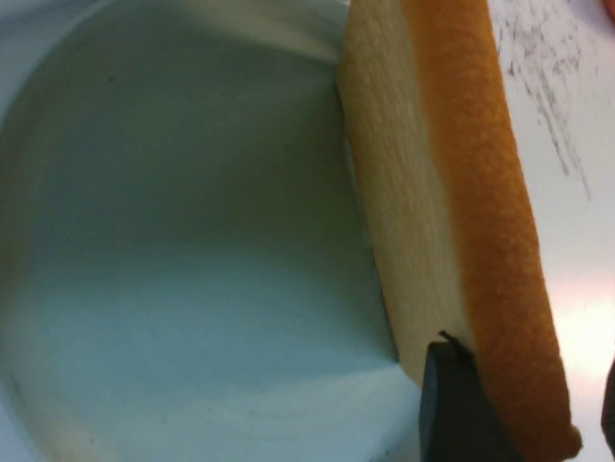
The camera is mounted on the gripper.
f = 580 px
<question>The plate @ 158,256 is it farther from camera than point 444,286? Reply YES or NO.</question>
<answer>YES</answer>
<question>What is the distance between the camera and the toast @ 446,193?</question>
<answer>around 10.6 cm</answer>
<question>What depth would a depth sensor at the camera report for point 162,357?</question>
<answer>around 15.2 cm</answer>
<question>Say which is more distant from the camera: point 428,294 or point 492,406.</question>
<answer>point 428,294</answer>
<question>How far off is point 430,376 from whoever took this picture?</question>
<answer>around 10.7 cm</answer>
